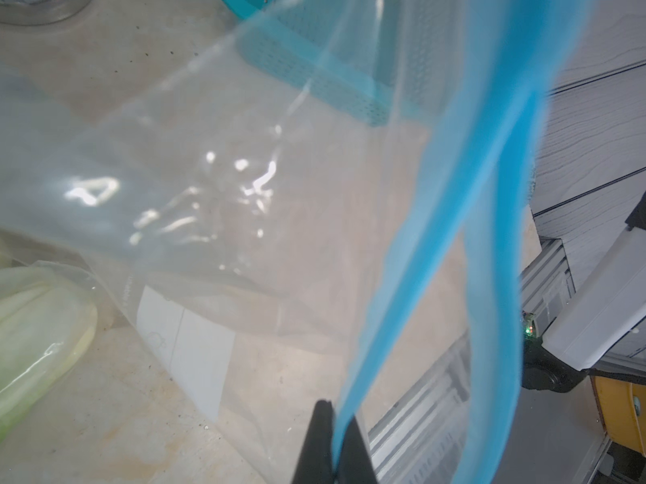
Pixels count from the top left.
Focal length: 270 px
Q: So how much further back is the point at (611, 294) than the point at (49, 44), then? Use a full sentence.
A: The depth gap between the point at (49, 44) and the farther point at (611, 294) is 0.044 m.
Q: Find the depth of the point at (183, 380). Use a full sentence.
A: The scene depth at the point at (183, 380) is 0.273 m.
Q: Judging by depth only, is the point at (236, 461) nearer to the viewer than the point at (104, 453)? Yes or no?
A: no
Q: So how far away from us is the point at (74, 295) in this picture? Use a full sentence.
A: From the viewpoint of this photo, the point at (74, 295) is 0.210 m away.
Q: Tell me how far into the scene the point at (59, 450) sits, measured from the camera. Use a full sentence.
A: From where the picture was taken, the point at (59, 450) is about 0.231 m away.
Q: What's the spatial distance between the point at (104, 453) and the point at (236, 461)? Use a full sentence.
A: The distance from the point at (104, 453) to the point at (236, 461) is 0.126 m.
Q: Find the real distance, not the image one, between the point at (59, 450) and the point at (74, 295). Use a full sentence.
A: From the point at (59, 450) to the point at (74, 295) it is 0.140 m.
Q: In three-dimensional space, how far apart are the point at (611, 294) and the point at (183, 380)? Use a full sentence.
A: The distance from the point at (611, 294) to the point at (183, 380) is 0.454 m.
